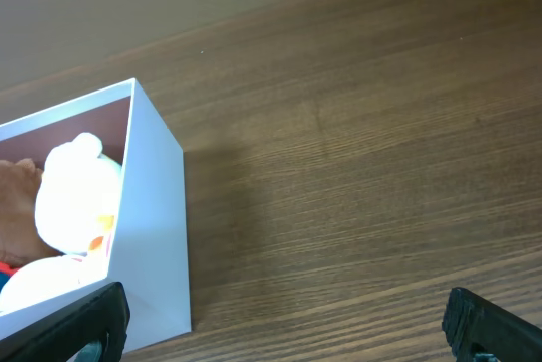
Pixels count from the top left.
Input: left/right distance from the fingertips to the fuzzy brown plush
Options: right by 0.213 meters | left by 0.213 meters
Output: left by 0.213 meters
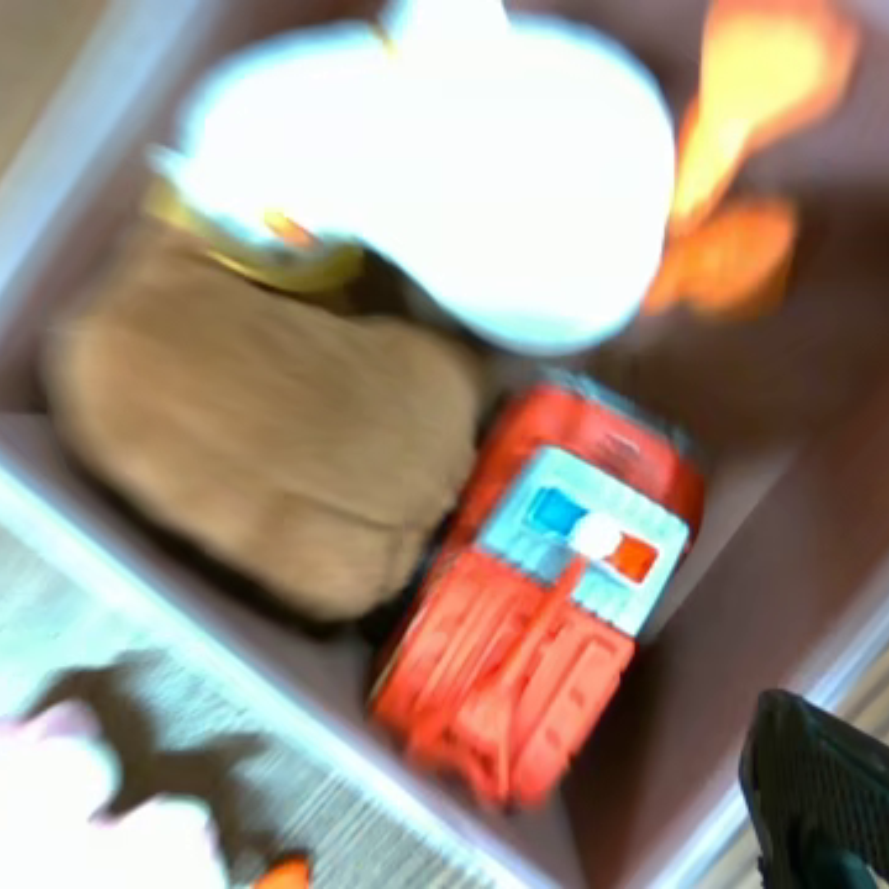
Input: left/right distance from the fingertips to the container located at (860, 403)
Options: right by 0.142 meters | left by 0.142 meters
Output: right by 0.142 meters
